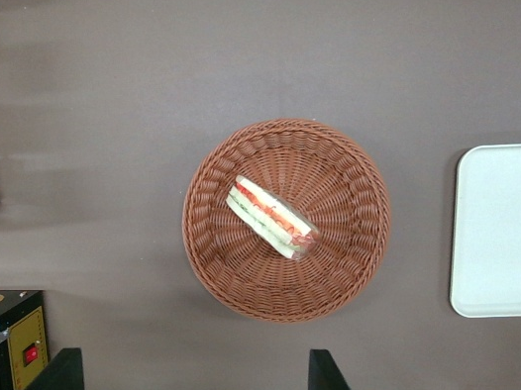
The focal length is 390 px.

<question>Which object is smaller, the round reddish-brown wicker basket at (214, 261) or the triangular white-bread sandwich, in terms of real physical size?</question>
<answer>the triangular white-bread sandwich</answer>
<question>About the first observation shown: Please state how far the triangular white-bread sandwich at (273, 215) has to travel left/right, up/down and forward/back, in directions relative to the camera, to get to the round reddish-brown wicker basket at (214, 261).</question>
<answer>8.0 centimetres to the left, 6.7 centimetres down, 9.2 centimetres forward</answer>
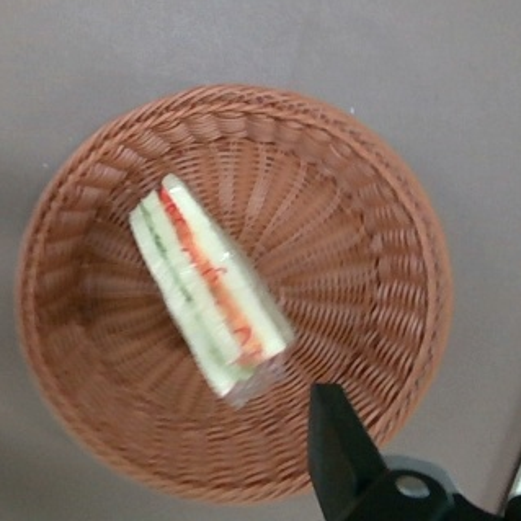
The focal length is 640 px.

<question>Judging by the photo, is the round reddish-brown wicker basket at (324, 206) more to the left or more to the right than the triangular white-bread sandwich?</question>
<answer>right</answer>
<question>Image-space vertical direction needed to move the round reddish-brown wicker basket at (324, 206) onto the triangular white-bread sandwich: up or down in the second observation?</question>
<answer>down</answer>
